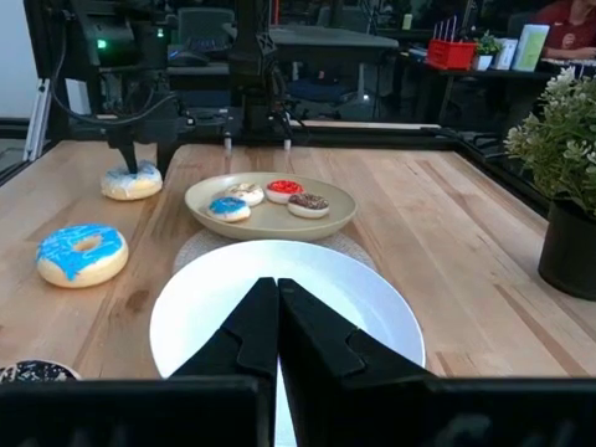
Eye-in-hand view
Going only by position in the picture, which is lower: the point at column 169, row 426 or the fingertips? the point at column 169, row 426
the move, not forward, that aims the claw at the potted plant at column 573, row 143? right 24.6 centimetres and up 0.6 centimetres
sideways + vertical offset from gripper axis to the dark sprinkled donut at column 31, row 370 left 14.0 centimetres and down 11.5 centimetres
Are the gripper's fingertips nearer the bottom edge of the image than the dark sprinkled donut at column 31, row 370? no
